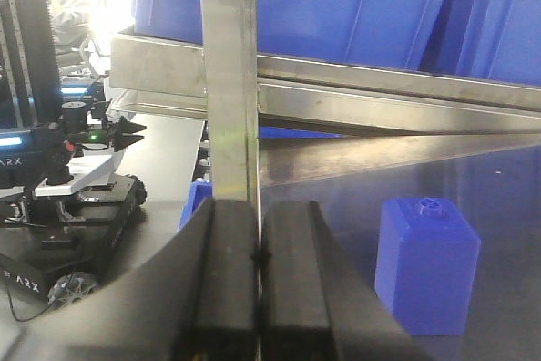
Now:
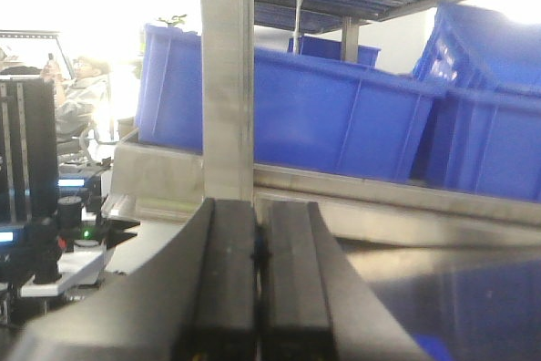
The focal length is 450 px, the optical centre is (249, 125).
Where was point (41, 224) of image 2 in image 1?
[48, 129]
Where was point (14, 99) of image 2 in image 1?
[5, 4]
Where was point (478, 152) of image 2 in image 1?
[494, 36]
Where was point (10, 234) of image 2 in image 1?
[18, 139]
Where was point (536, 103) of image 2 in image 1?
out of view
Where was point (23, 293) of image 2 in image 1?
[38, 194]
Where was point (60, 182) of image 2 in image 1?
[63, 90]
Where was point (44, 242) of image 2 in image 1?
[52, 146]
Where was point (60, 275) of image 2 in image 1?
[72, 177]
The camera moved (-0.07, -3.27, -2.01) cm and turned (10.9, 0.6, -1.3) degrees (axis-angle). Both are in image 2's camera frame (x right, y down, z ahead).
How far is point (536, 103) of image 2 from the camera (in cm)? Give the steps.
Same point in image 1: out of view, so can't triangulate
Estimated depth ≈ 63.7 cm
